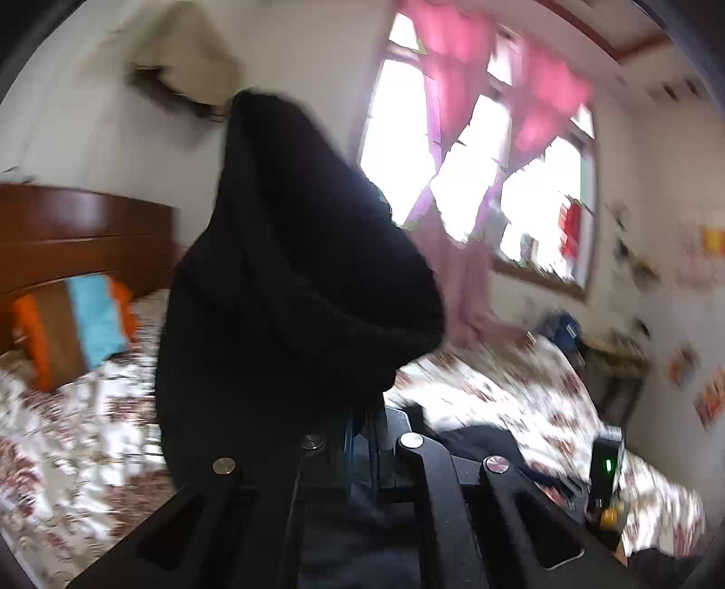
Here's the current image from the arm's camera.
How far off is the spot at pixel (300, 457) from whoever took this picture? ~7.6 cm
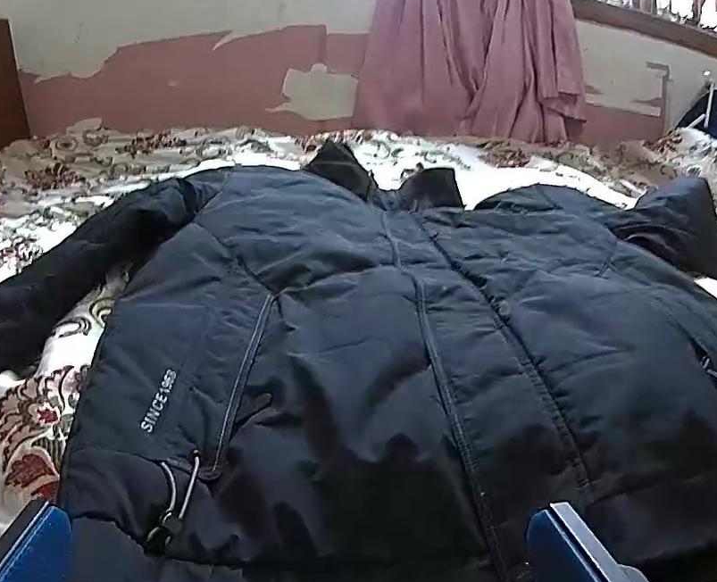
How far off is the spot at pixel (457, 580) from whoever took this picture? ~18.8 cm
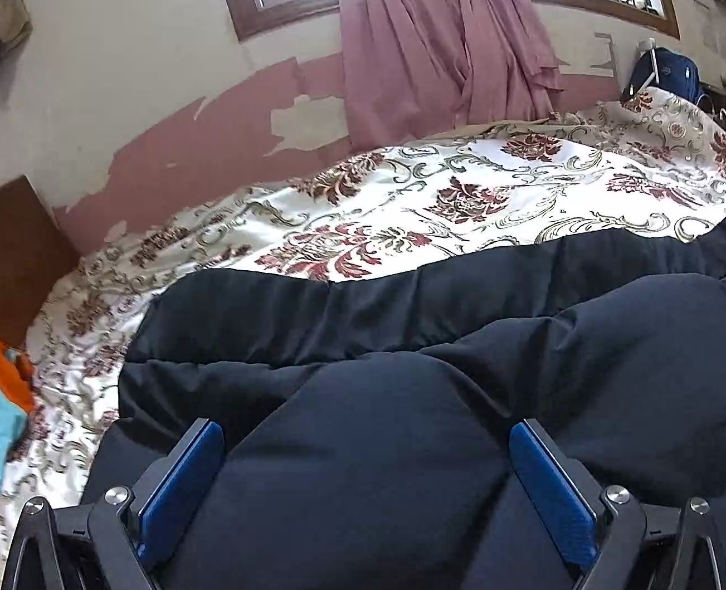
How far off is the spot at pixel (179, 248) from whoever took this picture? ~67.1 cm
